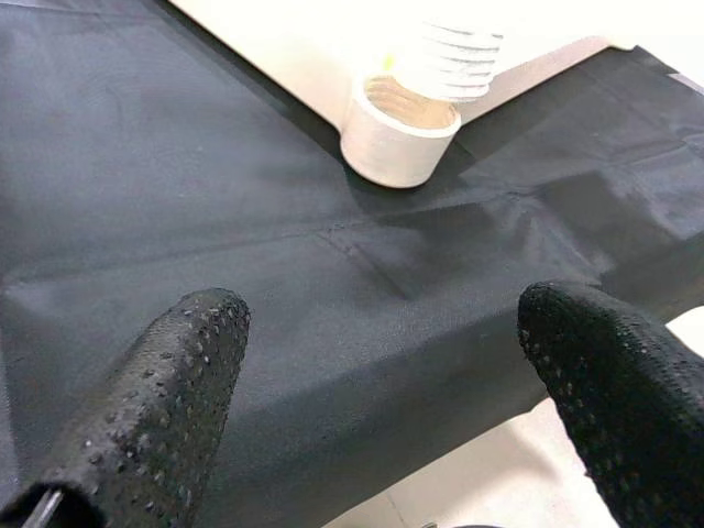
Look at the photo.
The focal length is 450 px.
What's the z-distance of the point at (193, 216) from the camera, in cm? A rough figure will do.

Maybe 18 centimetres.

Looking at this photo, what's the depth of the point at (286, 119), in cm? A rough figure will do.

I'd estimate 24 centimetres.

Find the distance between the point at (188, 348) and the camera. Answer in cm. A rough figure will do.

About 7 centimetres from the camera.

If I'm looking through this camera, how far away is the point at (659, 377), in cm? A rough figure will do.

6 centimetres or so.

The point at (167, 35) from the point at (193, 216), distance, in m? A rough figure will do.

~0.15 metres

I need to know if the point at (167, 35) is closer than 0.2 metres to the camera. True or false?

false

